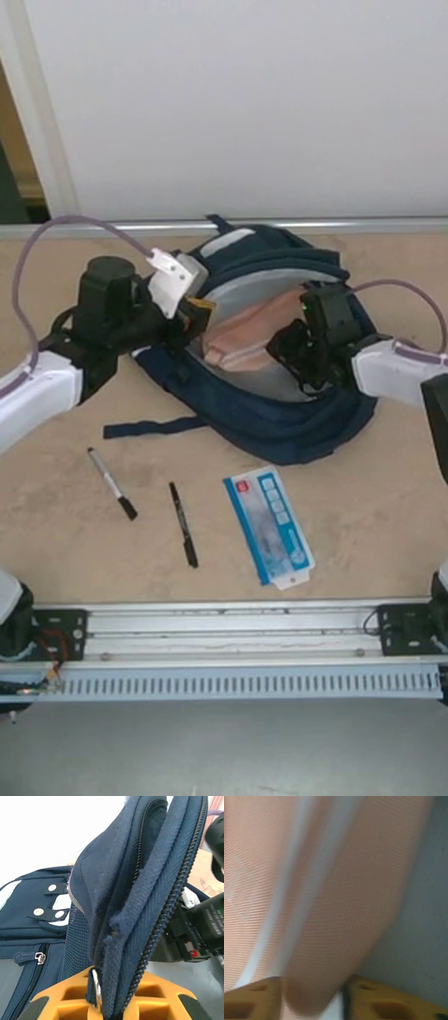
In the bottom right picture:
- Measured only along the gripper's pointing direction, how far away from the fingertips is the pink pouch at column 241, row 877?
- ~2.8 cm
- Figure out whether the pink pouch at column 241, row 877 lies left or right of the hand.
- Left
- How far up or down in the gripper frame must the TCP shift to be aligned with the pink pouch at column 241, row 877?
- Up by 3.5 cm
